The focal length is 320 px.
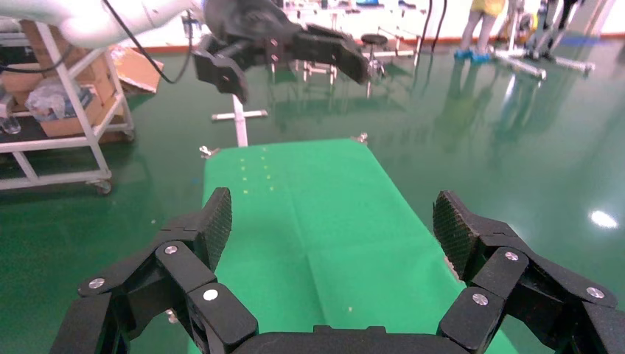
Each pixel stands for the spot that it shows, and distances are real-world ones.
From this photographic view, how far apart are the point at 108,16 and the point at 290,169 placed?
0.687 metres

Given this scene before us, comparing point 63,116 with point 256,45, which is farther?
point 63,116

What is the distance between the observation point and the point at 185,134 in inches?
93.82

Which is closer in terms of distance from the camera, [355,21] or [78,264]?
[78,264]

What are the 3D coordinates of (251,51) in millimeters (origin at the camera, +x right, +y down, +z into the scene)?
(-62, -128, 318)

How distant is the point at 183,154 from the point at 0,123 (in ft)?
2.978

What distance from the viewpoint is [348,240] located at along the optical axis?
82.4 centimetres

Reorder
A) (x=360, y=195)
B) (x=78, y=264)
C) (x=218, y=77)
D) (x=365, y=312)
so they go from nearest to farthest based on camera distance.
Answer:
(x=218, y=77)
(x=365, y=312)
(x=360, y=195)
(x=78, y=264)

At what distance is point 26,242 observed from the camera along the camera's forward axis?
155.5 cm

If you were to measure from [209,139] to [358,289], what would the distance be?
1914 millimetres

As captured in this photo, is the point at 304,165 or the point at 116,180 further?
the point at 116,180

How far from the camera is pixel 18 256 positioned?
1482 mm

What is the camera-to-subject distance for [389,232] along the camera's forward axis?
837 millimetres

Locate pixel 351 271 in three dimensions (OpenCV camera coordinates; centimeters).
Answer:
(8.6, 21.1, 74.4)

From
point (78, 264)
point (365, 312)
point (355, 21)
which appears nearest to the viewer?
point (365, 312)

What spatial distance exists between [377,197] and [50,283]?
1.431m

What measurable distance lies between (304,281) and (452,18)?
4.693 metres

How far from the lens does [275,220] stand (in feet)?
2.938

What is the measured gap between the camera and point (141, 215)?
66.31 inches

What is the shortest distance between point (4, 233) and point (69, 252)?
0.431m

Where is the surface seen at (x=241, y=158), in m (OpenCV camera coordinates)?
(-0.266, -0.082, 1.169)

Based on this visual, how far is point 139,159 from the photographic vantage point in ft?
6.958

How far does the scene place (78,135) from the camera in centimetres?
163.9
